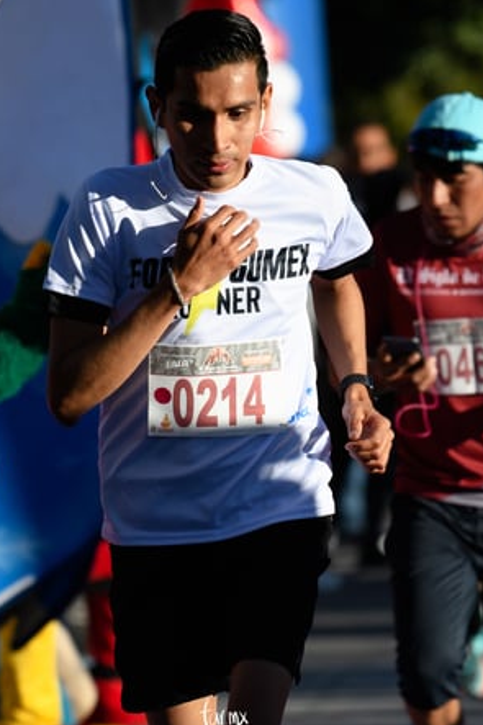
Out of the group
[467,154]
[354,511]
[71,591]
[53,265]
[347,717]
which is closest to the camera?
[53,265]

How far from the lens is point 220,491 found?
869 cm

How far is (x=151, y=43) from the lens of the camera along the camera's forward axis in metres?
15.4

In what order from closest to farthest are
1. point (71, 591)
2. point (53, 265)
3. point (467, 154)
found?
point (53, 265) < point (467, 154) < point (71, 591)

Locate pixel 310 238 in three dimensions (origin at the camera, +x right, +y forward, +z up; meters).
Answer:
(0.13, 8.88, 0.24)

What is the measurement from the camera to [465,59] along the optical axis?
57426 millimetres

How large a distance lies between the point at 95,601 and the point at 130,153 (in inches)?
86.4

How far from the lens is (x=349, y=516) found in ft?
94.3

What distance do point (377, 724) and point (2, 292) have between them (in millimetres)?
3407

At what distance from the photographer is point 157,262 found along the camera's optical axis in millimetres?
8594

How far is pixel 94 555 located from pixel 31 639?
1.11 feet

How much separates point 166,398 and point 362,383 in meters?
0.57

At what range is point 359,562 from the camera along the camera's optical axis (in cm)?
2566

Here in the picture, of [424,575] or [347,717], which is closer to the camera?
[424,575]

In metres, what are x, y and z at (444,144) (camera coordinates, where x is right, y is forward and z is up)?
(0.50, 11.21, 0.54)

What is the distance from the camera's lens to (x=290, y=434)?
29.1ft

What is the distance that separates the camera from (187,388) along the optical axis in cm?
864

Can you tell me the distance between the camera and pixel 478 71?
191 feet

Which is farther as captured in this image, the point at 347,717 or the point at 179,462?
the point at 347,717

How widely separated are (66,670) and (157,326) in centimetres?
604

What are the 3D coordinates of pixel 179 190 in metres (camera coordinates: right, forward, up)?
(-0.12, 8.71, 0.33)

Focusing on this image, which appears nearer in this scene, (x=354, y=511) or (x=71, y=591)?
(x=71, y=591)

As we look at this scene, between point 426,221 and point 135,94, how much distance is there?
2.27m
